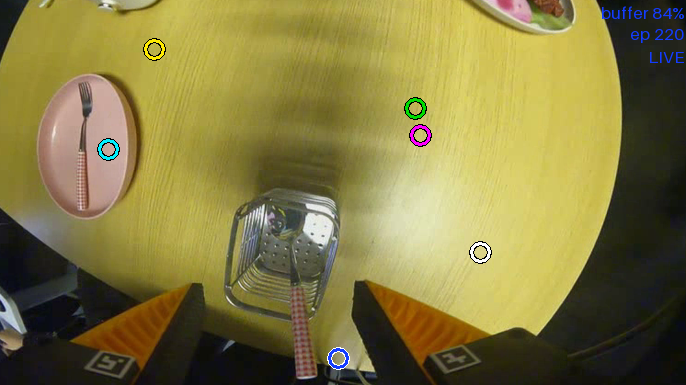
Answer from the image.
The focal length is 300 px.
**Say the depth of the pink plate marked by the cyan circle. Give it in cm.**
28.6

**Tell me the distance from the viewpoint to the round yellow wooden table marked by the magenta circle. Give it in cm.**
28.7

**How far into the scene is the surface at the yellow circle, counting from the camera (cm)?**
27.5

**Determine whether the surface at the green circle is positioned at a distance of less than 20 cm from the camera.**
Nope.

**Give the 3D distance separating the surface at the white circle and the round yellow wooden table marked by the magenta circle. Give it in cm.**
15.6

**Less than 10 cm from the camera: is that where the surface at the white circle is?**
Nope.

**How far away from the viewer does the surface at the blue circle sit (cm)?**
31.8

